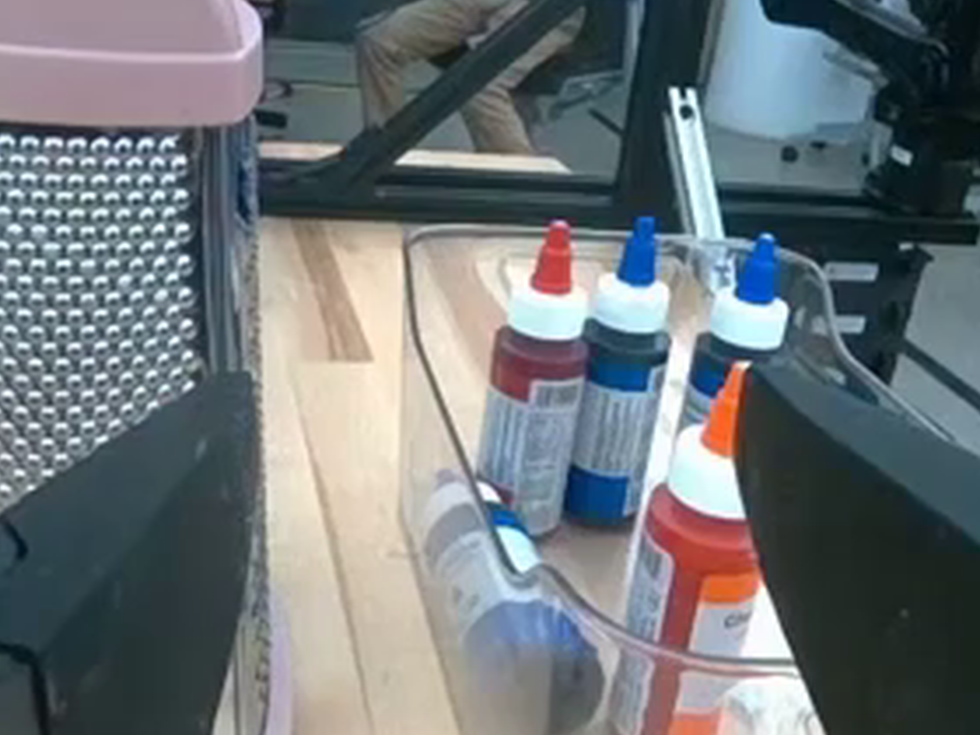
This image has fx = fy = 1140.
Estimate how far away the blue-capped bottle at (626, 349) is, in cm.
44.9
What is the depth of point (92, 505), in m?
0.075
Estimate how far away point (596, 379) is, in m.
0.429
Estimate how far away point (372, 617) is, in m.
0.383
